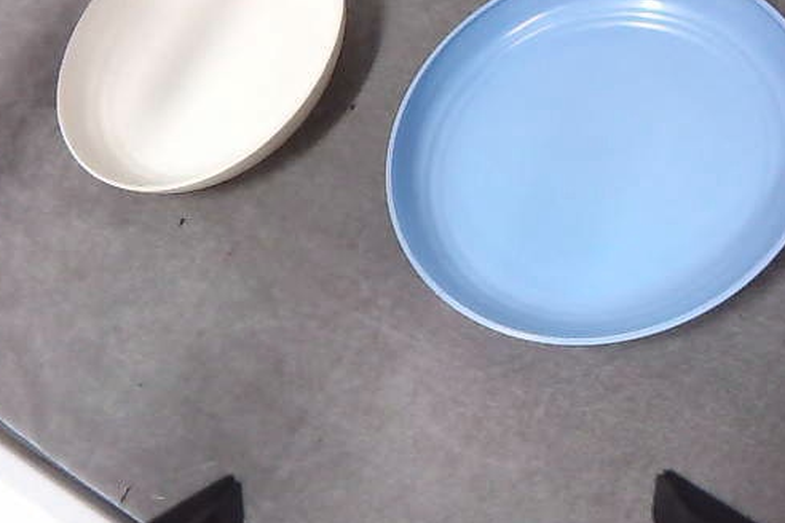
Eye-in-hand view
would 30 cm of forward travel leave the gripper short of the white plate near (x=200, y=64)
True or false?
True.
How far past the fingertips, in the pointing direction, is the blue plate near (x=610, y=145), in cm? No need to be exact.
26 cm.
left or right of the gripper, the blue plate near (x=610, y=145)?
Right.
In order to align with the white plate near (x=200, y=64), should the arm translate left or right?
Left.
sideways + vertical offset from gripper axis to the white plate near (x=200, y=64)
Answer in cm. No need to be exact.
16 cm to the left, 6 cm up.
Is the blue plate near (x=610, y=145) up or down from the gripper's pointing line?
Up.
